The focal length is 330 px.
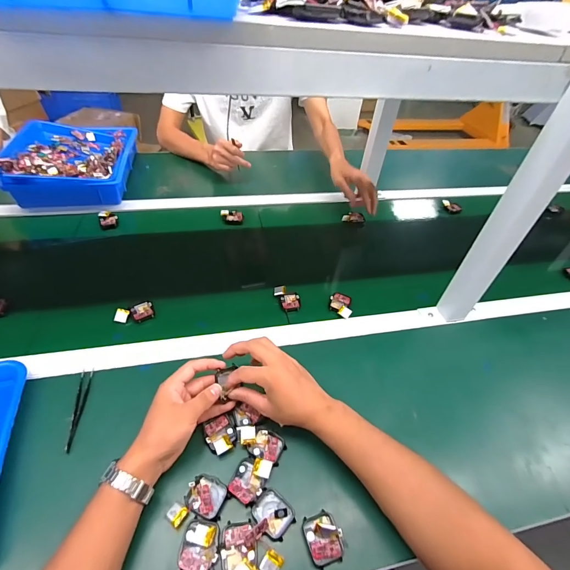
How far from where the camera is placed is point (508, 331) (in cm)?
59.2

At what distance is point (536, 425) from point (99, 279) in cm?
132.2

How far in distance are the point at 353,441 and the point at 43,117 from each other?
2.68m

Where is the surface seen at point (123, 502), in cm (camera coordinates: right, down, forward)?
(-16.3, 21.9, 33.2)

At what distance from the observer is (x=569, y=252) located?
3.801ft

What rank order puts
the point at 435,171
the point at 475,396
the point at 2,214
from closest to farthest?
the point at 475,396 → the point at 2,214 → the point at 435,171

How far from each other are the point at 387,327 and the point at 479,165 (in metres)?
1.58

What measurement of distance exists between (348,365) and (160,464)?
12.14 inches

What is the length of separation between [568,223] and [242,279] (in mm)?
1304

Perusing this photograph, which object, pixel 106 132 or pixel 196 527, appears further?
pixel 106 132

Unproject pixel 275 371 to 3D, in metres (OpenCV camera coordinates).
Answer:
(-0.012, 0.107, 0.408)

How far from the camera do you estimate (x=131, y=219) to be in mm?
762

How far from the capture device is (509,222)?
46.9cm

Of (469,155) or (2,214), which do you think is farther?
(469,155)

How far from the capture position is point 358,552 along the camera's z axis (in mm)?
362

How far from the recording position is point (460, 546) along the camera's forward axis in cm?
31.9

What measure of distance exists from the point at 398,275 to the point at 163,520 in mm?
984

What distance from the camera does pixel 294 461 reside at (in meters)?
0.42

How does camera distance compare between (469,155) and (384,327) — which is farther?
(469,155)

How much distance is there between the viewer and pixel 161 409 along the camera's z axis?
15.08 inches

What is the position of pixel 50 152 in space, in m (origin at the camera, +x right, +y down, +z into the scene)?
(-0.574, -0.324, 0.807)

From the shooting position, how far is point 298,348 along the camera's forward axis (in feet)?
1.82

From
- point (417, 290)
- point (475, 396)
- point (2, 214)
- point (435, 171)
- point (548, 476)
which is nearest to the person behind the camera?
point (548, 476)
